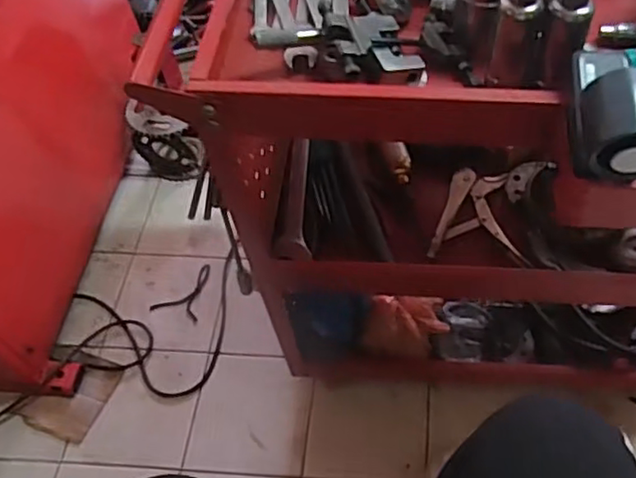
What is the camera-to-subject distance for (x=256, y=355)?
3.909ft

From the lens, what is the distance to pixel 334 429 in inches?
43.38

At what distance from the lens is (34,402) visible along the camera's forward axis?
1.17 metres

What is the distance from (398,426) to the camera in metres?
1.09

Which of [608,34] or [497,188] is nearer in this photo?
[608,34]

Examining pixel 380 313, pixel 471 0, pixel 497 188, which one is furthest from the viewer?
pixel 380 313

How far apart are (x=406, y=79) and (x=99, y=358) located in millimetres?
866

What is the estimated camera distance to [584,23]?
49.3 cm

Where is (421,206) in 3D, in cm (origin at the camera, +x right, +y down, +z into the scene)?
(14.8, -4.7, 87.7)

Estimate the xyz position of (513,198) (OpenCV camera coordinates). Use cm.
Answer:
(27.7, -5.6, 85.4)

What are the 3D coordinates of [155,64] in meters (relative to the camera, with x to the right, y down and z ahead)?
(-0.142, -0.155, 0.561)

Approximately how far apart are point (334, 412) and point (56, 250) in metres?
0.61

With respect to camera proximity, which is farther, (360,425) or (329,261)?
(360,425)

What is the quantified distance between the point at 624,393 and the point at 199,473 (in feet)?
2.35

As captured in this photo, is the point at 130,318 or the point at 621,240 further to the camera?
the point at 130,318

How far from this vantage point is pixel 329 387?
1.14 m

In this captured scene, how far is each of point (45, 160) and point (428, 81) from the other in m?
0.88

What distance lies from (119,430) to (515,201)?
0.78 metres

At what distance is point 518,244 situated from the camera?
81.1 centimetres

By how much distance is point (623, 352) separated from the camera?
1.00m

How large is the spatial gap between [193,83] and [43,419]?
840 millimetres

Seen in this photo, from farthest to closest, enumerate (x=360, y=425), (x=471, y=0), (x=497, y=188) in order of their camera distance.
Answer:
(x=360, y=425) > (x=497, y=188) > (x=471, y=0)

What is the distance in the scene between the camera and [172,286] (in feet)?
4.27
